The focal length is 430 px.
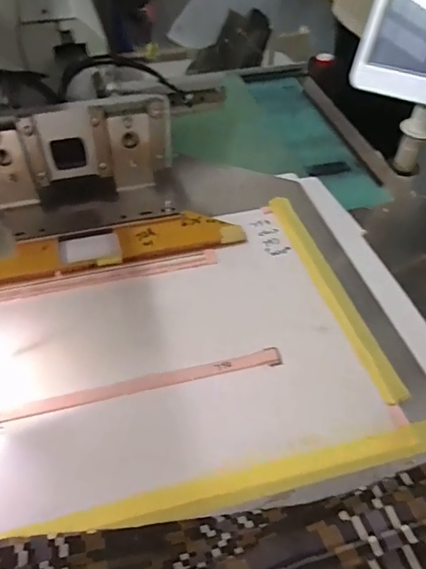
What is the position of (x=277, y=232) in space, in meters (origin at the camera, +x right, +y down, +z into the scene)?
(0.073, -0.057, 0.513)

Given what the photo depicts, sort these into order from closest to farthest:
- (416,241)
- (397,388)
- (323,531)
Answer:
(323,531), (397,388), (416,241)

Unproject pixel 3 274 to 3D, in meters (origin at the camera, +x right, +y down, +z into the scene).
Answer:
(-0.213, -0.009, 0.433)

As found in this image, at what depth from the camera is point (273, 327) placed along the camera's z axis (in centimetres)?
43.0

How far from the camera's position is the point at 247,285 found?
461 mm

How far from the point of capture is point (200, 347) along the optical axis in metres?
0.42

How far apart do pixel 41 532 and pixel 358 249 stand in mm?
415

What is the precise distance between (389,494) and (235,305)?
217 mm

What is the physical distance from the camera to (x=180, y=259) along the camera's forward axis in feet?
1.55

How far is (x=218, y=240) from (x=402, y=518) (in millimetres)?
316

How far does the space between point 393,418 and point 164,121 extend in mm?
376

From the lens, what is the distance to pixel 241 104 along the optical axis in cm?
71.4

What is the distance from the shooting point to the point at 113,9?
2.02m

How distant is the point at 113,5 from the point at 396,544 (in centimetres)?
226.5

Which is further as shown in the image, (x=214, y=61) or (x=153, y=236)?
(x=214, y=61)

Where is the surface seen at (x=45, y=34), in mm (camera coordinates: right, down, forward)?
(-241, -351, 653)

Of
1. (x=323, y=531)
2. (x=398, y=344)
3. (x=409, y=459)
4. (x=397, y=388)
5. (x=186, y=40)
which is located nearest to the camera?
(x=323, y=531)

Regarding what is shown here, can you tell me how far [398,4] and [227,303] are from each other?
1.015 feet

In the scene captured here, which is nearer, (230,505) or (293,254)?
(230,505)

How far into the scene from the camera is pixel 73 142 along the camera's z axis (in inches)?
19.20

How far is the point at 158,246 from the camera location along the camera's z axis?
48.4cm

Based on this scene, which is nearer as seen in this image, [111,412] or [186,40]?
[111,412]

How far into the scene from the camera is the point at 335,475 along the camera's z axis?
32.5cm
